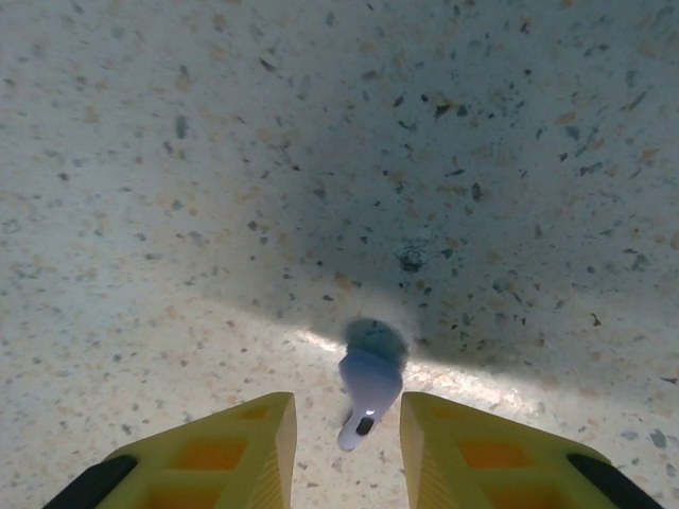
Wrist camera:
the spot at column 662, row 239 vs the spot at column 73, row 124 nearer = spot at column 662, row 239
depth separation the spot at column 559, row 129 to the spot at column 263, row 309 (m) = 0.030
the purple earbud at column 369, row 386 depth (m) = 0.100
